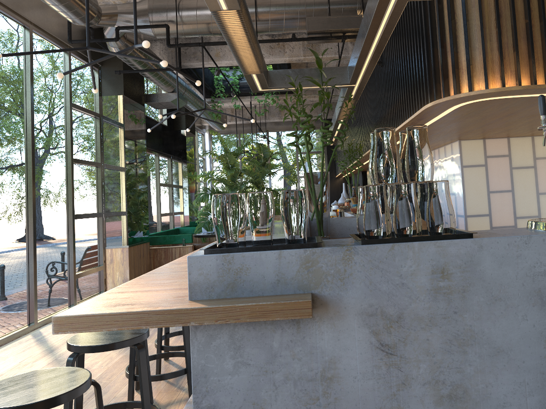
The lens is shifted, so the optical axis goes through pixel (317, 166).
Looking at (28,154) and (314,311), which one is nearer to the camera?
(314,311)

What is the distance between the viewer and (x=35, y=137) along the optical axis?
600 cm

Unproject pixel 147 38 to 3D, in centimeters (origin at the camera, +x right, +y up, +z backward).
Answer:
(-309, 233, -857)

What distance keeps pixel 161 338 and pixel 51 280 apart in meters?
3.20

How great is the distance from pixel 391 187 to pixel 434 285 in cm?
40

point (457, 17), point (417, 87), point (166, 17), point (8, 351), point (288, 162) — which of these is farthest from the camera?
point (288, 162)

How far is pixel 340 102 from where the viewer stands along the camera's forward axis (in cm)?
493

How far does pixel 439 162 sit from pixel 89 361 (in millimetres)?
5224

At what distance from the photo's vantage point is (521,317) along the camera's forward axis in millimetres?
1637

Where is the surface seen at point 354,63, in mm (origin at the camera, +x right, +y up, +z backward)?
(265, 761, -3490)

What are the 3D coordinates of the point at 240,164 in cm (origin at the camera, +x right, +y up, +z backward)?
(-264, 6, -1603)

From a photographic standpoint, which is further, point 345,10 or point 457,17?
point 345,10

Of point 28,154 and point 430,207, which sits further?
point 28,154

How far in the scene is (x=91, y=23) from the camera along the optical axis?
5.50 metres

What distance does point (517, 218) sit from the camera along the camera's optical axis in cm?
619

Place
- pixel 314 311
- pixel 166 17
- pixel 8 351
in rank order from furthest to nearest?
pixel 166 17 > pixel 8 351 > pixel 314 311

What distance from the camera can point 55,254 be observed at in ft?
20.7

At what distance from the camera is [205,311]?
150 centimetres

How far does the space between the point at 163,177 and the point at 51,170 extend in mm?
4952

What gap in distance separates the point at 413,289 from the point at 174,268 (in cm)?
139

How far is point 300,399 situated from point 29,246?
5368 millimetres

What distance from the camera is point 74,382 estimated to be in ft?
6.18

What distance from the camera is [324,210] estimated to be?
139 inches
